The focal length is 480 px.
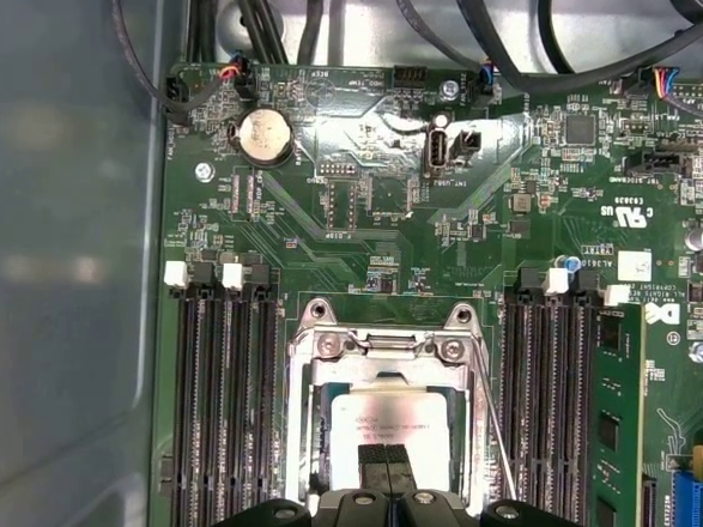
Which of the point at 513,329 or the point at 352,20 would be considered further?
the point at 352,20

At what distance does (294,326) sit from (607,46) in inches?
6.90

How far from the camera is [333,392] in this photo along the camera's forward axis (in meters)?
0.177

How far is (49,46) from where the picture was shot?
121 millimetres

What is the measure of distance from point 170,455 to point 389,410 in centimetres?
8.6

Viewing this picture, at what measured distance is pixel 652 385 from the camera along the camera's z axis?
0.593ft

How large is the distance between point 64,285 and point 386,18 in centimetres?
16.1

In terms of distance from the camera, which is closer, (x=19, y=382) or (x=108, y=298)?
(x=19, y=382)

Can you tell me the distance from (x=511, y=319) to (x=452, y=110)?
8.4cm

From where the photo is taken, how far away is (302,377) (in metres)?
0.180

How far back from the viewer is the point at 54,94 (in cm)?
12.4

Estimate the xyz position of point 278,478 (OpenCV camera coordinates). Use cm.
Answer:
(-2.8, 8.2, 17.9)

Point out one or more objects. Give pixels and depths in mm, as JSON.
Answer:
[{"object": "cpu", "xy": [389, 423], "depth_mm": 172}]

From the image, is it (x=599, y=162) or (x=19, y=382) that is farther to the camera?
(x=599, y=162)

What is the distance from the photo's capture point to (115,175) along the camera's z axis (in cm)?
15.6

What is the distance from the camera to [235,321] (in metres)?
0.180

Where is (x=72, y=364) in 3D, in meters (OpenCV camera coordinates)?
(-0.080, 0.029, 0.135)

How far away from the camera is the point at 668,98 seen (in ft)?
0.551
